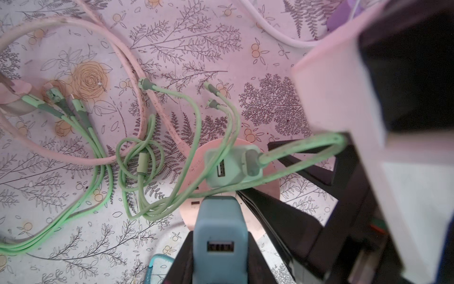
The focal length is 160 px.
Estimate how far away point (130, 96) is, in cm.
18.2
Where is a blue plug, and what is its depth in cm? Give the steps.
Pixel: (221, 245)
Edges: (193, 239), (247, 240)
Span in the image = sqrt((247 - 193)^2 + (240 - 239)^2) = 54 px
Physical span ≈ 2.6 cm
Depth = focal length * physical span / span in the image = 160 * 2.6 / 54 = 7.7 cm
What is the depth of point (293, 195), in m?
0.184
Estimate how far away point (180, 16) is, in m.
0.191
